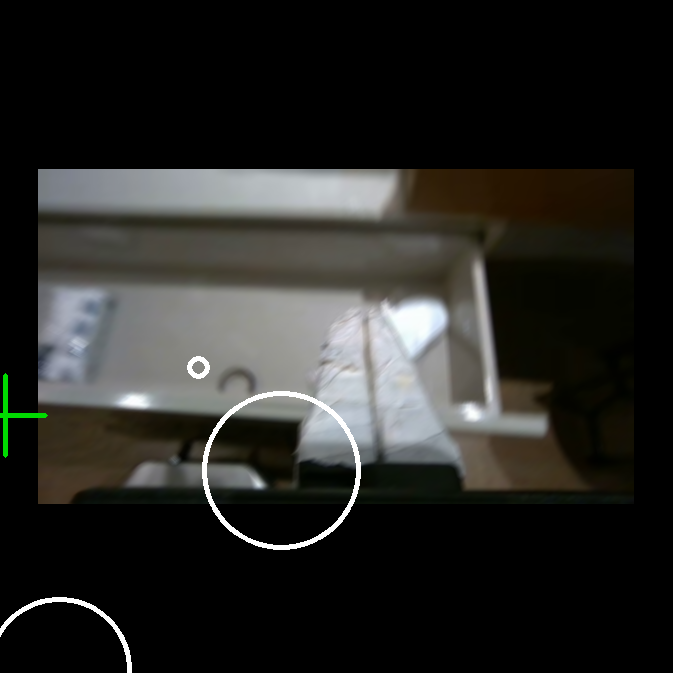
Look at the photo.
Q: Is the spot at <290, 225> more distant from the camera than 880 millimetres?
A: No.
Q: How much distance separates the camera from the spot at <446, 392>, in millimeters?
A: 548 millimetres or so.
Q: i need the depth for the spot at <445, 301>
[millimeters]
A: About 596 millimetres.
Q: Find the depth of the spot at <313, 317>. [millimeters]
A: Around 603 millimetres.
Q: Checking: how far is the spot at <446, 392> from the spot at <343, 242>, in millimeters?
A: I get 324 millimetres.
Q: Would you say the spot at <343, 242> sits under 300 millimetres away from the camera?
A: No.
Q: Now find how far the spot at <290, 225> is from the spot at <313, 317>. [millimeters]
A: roughly 191 millimetres
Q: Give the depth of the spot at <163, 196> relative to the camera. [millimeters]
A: Looks like 469 millimetres.
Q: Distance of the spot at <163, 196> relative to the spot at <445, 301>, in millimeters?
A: Roughly 525 millimetres.
